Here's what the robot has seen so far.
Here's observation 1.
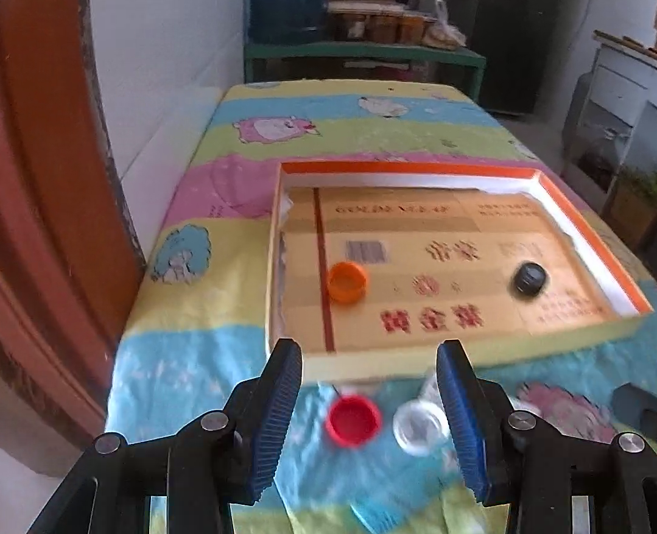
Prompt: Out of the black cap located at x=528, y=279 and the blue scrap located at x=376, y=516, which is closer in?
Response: the blue scrap

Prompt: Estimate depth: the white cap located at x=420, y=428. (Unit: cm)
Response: ~19 cm

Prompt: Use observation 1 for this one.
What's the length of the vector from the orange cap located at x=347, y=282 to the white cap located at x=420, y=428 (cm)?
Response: ~12 cm

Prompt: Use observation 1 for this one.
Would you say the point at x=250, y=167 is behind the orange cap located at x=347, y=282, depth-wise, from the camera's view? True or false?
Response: true

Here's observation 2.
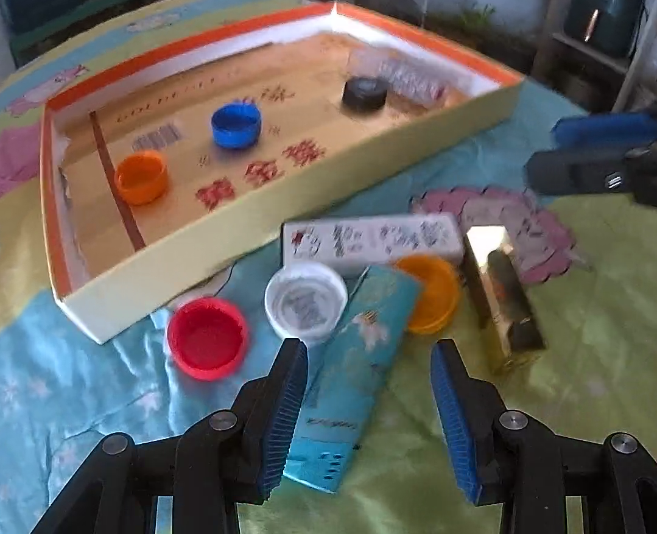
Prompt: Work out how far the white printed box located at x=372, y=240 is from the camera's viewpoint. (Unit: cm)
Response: ~16 cm

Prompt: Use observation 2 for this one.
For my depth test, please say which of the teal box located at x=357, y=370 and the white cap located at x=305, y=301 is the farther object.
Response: the white cap

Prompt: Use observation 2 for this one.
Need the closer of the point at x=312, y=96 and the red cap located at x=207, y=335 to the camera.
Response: the red cap located at x=207, y=335

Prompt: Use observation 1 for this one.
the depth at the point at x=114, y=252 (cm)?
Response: ~25 cm

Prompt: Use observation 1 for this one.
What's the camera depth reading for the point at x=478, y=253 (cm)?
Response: ~31 cm

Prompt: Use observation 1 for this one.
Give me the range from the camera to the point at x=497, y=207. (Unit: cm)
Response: ~37 cm

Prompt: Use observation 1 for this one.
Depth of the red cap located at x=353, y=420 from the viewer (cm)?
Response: ~20 cm

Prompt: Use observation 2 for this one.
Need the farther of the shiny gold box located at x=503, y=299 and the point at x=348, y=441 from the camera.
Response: the shiny gold box located at x=503, y=299

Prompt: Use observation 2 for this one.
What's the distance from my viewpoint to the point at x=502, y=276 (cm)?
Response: ~14 cm

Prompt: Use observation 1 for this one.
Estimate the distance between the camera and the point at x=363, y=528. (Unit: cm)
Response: ~16 cm

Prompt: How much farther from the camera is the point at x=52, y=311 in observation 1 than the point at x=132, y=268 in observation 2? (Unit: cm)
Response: 9 cm

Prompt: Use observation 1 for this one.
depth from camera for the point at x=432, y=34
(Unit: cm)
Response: ~106 cm

